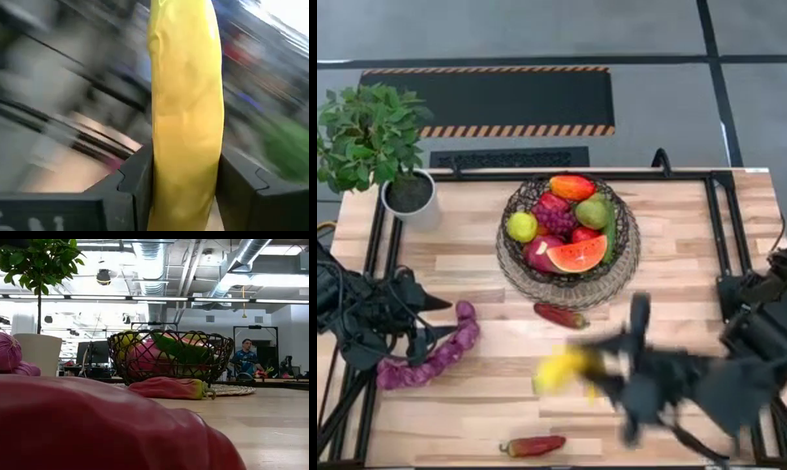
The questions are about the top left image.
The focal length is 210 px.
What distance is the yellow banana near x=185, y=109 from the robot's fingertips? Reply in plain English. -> The separation between the fingertips and the yellow banana near x=185, y=109 measures 3.5 cm.
